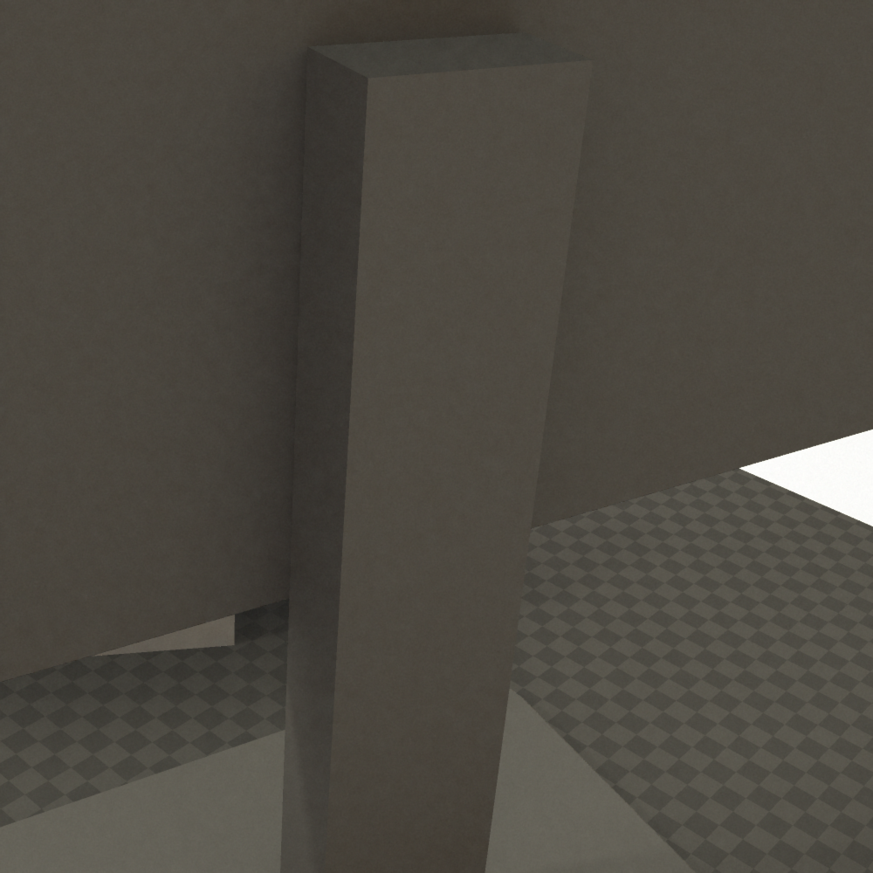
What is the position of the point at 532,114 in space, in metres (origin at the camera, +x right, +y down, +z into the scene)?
(0.020, -0.068, 0.289)

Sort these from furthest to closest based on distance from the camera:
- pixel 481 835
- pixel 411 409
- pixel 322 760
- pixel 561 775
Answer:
pixel 561 775
pixel 481 835
pixel 322 760
pixel 411 409

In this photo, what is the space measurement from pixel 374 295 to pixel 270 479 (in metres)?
0.06

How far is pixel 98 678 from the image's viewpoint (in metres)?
0.53

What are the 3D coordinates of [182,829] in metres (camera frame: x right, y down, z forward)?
(-0.084, 0.130, 0.452)

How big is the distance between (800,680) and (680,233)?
0.26m

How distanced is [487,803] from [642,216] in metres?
0.17

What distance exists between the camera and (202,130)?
0.28m

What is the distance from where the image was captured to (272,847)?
449mm

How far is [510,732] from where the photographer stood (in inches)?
19.98

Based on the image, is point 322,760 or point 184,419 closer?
point 184,419

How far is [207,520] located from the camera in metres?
0.33

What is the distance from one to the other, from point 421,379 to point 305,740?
0.11 metres

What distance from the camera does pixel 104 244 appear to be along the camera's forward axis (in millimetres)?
278

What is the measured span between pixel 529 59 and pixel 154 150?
0.261 ft

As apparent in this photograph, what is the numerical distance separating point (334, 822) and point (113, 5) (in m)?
0.21

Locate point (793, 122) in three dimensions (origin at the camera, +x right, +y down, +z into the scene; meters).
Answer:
(0.097, -0.085, 0.372)

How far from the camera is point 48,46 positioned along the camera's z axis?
25.4 cm

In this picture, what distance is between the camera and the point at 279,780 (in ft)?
1.56

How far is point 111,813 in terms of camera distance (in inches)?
17.97

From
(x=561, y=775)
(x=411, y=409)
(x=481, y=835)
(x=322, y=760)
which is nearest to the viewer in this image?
(x=411, y=409)

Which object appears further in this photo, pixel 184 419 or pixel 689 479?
pixel 689 479

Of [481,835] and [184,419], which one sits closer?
[184,419]
